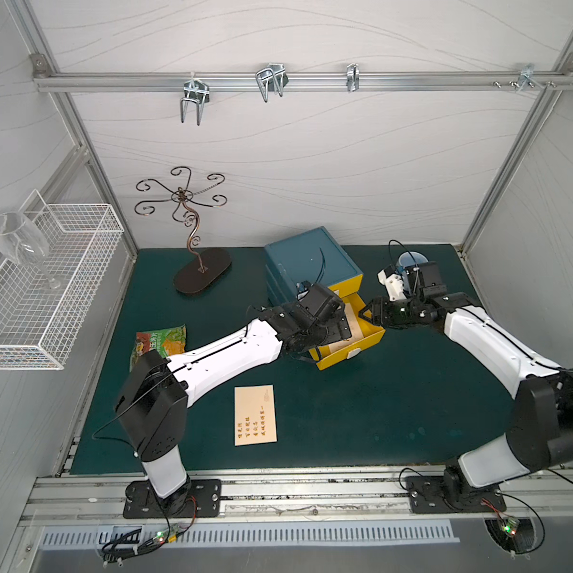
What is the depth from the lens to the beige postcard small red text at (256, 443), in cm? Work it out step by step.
Physical size ≈ 9.8 cm
Edge pixels: (235, 446), (276, 440)
Size in pixels = √((276 - 235)² + (446 - 440)²) = 41 px
Focal length ≈ 350 px
Depth = focal length × physical size / size in pixels = 350 × 9.8 / 41 = 83.7 cm
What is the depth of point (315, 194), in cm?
110.7
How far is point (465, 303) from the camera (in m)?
0.631
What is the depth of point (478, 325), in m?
0.574
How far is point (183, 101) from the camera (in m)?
0.709
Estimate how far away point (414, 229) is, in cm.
122.1
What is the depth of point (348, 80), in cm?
78.9
